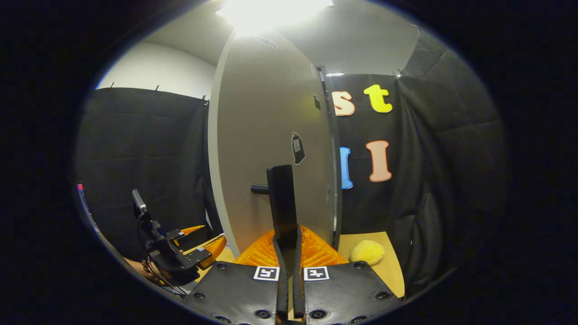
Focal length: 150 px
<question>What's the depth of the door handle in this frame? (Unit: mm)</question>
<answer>114</answer>
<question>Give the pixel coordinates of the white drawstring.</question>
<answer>White drawstring not found.</answer>
